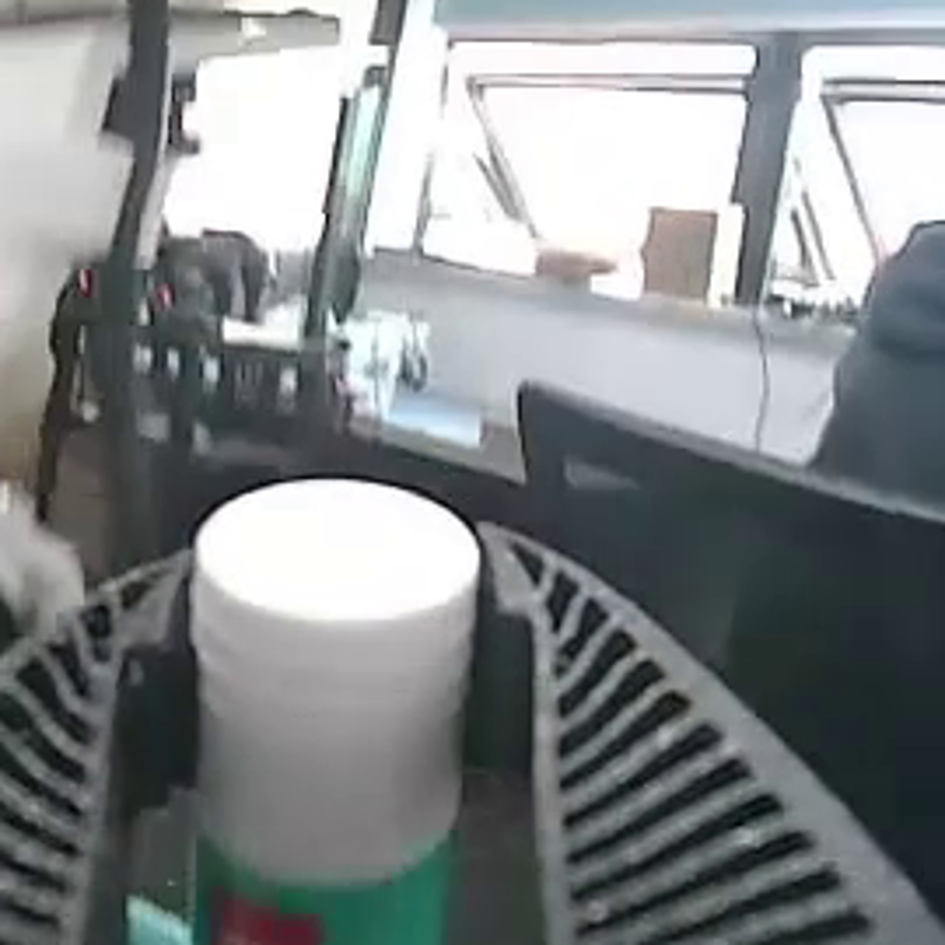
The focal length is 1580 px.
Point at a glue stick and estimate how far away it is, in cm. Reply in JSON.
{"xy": [334, 589], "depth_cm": 11.8}
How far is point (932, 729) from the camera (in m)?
0.718
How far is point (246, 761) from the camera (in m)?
0.120
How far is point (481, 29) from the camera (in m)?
3.378
